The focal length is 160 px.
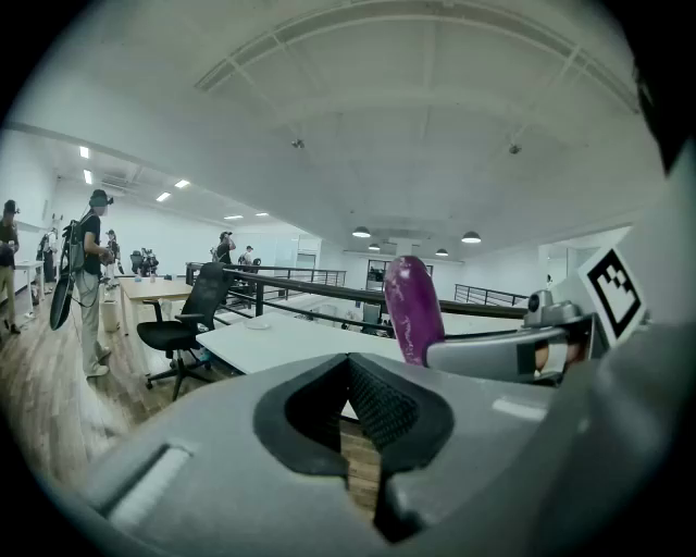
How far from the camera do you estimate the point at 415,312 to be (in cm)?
13.1

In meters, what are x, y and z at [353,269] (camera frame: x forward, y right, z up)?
(8.814, 0.335, 0.365)

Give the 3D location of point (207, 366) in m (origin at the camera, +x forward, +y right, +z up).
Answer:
(1.260, -1.452, -0.933)

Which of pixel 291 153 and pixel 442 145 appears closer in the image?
pixel 442 145

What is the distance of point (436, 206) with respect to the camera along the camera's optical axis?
14.534 feet

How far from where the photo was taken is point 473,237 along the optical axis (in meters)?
3.70

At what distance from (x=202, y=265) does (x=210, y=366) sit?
1061mm

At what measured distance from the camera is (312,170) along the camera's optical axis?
12.144 ft

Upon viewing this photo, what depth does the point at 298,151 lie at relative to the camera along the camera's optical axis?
3072 mm

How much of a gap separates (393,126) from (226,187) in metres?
3.01

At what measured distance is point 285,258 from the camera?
6.39m

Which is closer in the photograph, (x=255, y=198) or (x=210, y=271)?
(x=210, y=271)

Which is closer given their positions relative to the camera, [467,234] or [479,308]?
[479,308]

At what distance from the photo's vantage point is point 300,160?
128.52 inches

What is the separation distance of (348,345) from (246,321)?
636mm

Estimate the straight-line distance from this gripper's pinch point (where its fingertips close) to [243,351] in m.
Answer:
0.73

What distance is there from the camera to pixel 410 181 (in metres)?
3.65

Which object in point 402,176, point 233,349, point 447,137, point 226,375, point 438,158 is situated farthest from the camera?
point 402,176

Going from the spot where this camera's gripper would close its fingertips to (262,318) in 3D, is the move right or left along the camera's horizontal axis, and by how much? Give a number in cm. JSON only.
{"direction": "left", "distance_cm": 59.0}

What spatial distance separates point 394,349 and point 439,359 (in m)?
0.84

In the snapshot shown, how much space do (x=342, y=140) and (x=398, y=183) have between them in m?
1.85

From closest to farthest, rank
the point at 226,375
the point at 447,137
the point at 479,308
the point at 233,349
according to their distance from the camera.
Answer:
the point at 233,349 → the point at 479,308 → the point at 226,375 → the point at 447,137

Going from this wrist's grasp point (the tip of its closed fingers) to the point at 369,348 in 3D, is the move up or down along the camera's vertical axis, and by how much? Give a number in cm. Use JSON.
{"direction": "down", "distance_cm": 33.5}

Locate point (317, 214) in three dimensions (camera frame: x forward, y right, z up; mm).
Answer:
(4867, -953, 1900)

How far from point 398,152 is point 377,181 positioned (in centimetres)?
107.6

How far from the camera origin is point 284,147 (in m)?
2.72

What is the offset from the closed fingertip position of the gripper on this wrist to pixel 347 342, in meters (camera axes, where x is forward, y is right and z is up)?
(0.769, -0.010, -0.317)
